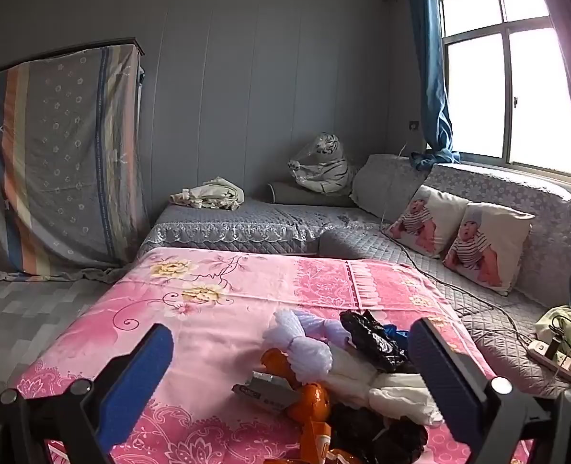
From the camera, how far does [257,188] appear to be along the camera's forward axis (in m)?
2.546

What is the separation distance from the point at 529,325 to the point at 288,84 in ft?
8.094

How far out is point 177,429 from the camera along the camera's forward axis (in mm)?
260

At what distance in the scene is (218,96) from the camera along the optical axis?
7.441 feet

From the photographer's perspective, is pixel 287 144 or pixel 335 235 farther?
pixel 287 144

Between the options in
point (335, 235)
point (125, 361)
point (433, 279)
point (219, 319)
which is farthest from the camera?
point (335, 235)

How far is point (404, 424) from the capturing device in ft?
0.791

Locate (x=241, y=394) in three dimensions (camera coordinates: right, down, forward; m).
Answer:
(-0.050, 0.182, 0.293)

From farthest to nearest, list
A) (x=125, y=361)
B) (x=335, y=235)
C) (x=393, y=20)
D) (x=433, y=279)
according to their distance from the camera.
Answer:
(x=393, y=20)
(x=335, y=235)
(x=433, y=279)
(x=125, y=361)

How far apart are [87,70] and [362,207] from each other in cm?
239.0

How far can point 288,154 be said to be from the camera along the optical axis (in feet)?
8.346

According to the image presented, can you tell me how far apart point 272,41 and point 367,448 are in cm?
278.4

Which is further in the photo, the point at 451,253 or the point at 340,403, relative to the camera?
the point at 451,253

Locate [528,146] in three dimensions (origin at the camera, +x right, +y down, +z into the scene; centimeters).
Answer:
(160.0, -58.6, 139.2)

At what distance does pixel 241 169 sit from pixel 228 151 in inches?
7.53

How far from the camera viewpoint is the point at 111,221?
5.913ft

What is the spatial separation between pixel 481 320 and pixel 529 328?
0.690ft

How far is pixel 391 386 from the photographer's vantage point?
0.298 meters

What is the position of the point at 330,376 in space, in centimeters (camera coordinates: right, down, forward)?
(5.6, 17.9, 33.4)

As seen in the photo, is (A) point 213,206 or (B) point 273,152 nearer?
(A) point 213,206

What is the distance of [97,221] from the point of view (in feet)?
5.794

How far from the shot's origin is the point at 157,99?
6.999ft

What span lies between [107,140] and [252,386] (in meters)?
1.963
